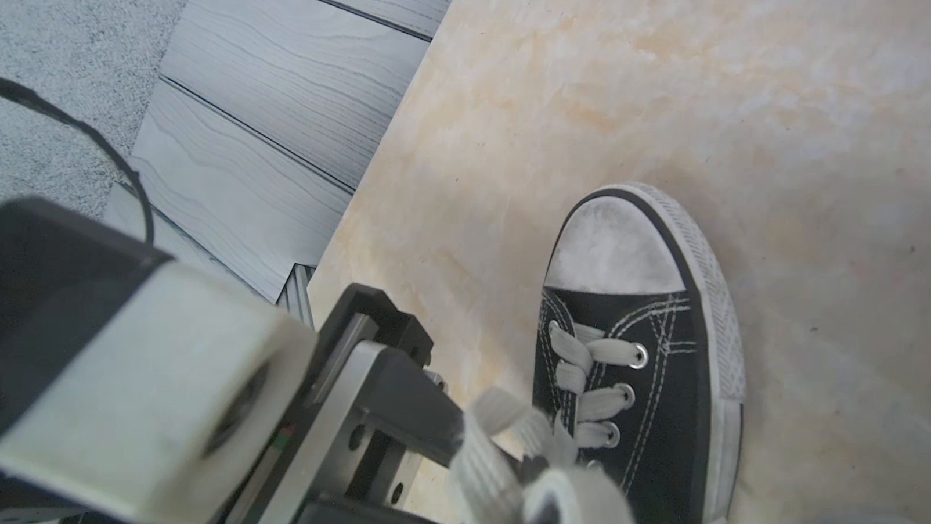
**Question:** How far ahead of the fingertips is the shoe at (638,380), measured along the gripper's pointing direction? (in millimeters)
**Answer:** 51 millimeters

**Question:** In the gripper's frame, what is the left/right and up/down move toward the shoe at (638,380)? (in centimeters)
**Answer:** right by 4.6 centimeters, down by 2.6 centimeters

